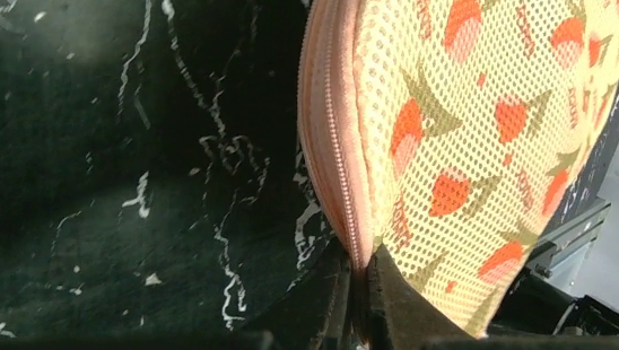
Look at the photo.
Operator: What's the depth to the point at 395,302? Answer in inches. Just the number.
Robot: 3.6
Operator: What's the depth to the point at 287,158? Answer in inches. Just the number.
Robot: 8.0
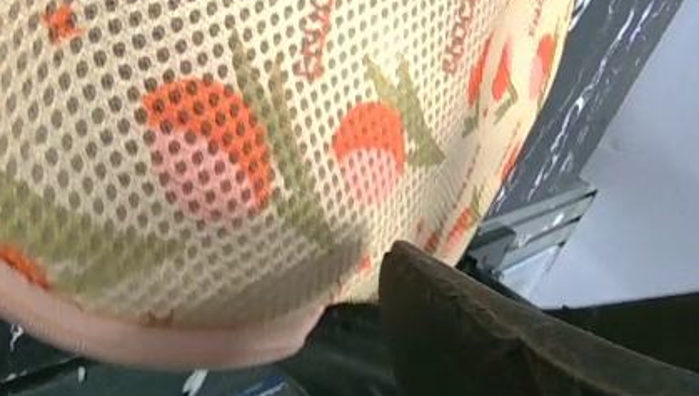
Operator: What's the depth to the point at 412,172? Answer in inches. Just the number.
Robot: 6.8
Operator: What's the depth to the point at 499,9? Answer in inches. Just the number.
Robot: 7.3
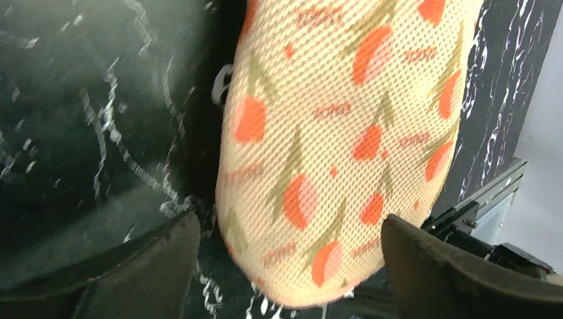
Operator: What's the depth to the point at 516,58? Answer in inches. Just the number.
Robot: 16.7
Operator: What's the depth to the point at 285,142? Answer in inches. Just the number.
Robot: 6.0
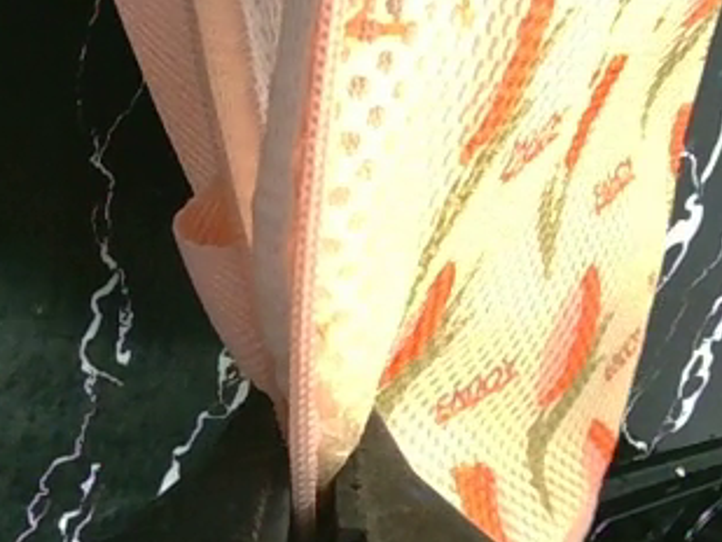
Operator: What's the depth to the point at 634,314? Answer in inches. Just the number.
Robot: 8.4
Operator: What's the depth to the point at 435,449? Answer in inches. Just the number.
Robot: 6.6
